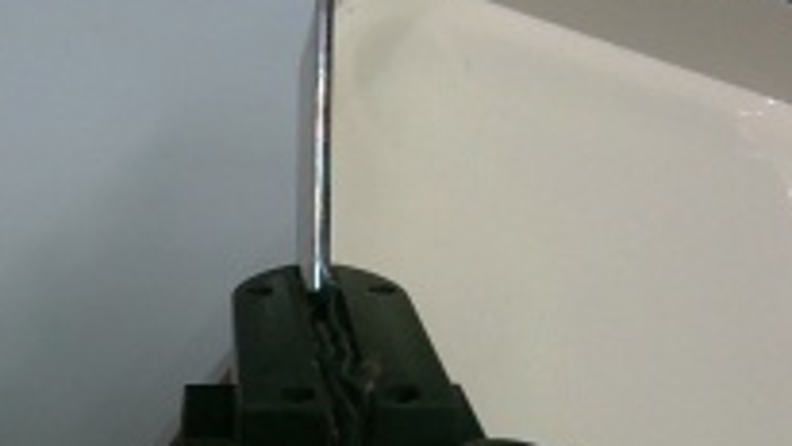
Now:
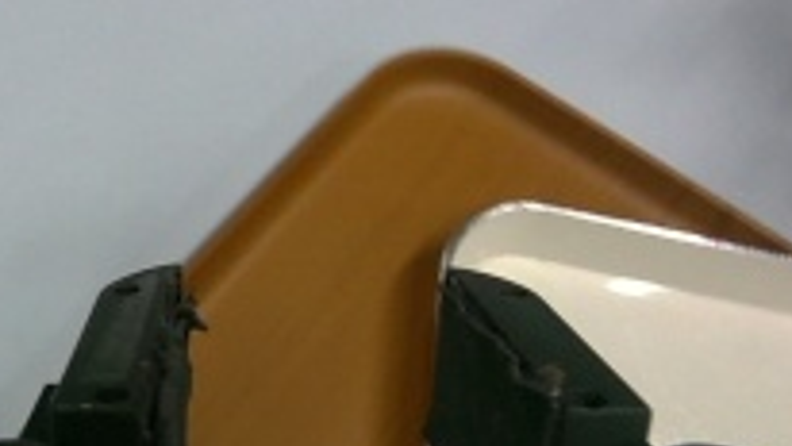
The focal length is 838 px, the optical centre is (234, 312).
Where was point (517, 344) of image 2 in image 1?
on the gripper
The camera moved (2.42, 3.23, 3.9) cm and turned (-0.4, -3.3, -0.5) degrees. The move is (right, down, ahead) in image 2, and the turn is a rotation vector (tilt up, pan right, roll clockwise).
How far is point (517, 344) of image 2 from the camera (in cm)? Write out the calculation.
In image 1: it moves with the camera, so can't triangulate
Depth by eye ≈ 8.4 cm
